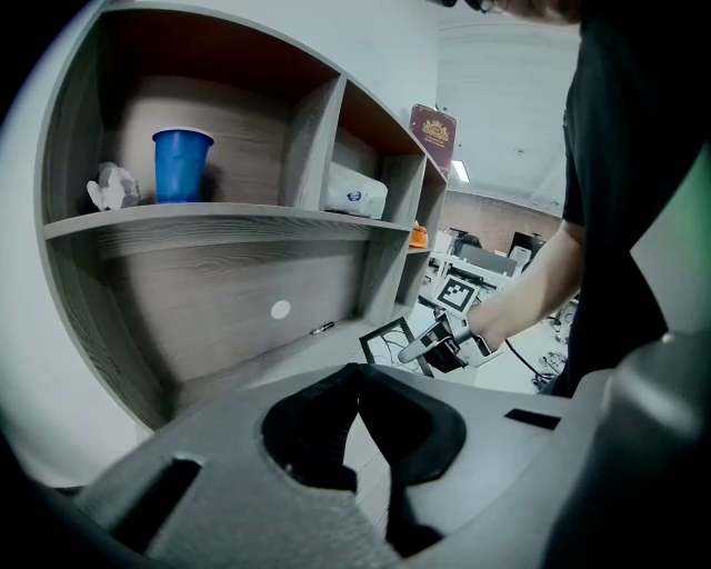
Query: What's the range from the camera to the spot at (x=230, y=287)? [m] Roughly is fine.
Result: 0.28 m
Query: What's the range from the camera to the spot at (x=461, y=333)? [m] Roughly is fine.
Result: 0.24 m
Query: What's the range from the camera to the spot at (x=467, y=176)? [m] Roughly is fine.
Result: 3.07 m
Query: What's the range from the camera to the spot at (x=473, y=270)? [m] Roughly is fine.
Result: 2.03 m
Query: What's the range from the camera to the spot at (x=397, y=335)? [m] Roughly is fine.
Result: 0.34 m
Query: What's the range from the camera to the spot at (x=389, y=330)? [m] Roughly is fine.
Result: 0.36 m
